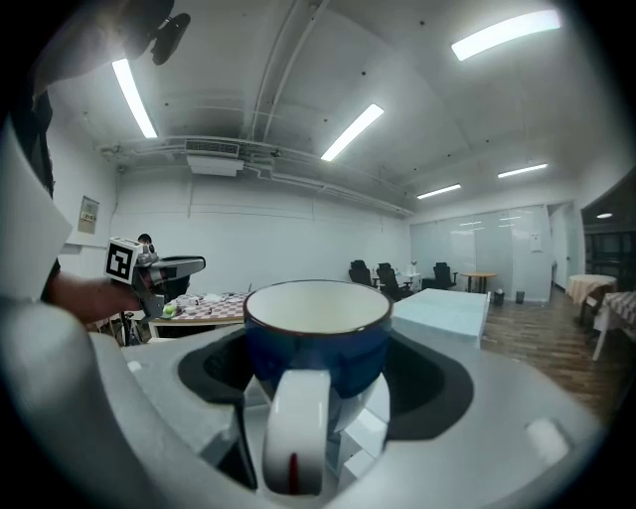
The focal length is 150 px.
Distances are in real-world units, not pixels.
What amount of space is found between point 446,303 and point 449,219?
14.290ft

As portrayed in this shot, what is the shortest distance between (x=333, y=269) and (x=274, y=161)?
289.9 cm

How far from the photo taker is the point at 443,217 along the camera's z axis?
163.15 inches

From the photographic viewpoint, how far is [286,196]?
3.372 m

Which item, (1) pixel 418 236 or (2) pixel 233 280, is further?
(1) pixel 418 236

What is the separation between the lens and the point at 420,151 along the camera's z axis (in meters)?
2.972

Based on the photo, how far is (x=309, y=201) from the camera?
11.995 ft

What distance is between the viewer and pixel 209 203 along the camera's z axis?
8.435 ft

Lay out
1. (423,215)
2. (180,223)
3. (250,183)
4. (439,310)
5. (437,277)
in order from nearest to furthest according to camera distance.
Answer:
(439,310) < (180,223) < (250,183) < (437,277) < (423,215)

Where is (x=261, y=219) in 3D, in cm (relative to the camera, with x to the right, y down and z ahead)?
(-123.4, -71.8, 310.0)

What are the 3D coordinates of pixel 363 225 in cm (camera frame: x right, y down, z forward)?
(138.5, -83.9, 449.9)

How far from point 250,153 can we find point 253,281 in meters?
2.575

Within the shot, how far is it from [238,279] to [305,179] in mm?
2495

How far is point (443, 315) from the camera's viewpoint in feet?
3.215

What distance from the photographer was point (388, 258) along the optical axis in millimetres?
4970

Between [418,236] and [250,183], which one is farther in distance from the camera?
[418,236]

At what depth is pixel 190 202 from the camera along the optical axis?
93.70 inches
